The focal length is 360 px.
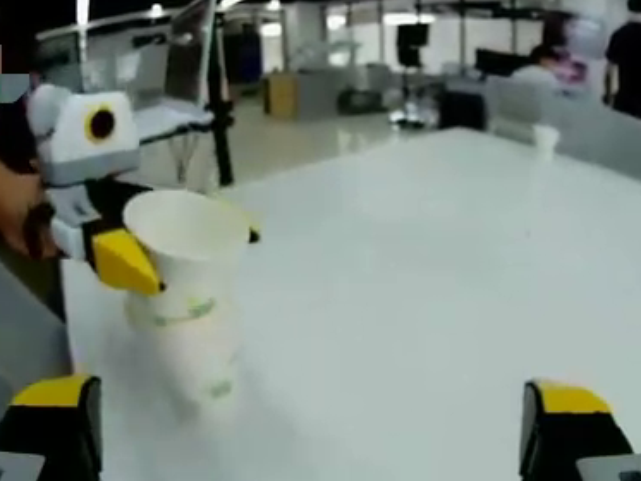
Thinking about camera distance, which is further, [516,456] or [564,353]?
[564,353]

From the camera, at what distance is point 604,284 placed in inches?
14.74

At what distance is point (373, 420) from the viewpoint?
25.7 cm

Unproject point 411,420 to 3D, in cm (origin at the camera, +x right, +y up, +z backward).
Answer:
(7.2, -14.0, -25.4)

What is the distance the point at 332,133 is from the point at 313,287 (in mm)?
4562

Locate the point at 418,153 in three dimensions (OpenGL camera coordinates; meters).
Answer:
(0.254, 0.222, -0.902)

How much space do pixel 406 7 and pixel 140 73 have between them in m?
4.63

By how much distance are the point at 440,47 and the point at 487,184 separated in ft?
18.70

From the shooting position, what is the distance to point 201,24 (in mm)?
582

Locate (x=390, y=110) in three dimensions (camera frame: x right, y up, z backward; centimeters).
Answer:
(114.0, 206.2, -550.7)

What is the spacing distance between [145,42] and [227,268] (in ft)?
21.62

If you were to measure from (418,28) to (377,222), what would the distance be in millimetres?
4799

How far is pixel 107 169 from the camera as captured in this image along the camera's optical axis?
241 mm

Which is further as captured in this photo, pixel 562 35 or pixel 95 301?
pixel 562 35

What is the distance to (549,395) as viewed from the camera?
0.278ft

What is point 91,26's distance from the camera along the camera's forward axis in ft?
14.51

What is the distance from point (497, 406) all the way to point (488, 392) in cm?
1.7

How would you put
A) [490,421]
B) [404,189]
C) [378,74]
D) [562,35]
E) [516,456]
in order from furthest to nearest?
[378,74]
[562,35]
[404,189]
[490,421]
[516,456]

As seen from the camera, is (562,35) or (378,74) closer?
(562,35)

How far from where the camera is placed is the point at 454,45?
5071mm

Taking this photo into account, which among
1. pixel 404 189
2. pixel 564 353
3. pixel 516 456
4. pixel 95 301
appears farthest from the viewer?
pixel 404 189

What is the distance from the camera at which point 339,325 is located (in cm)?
35.7

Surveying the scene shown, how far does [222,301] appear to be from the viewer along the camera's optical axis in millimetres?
201
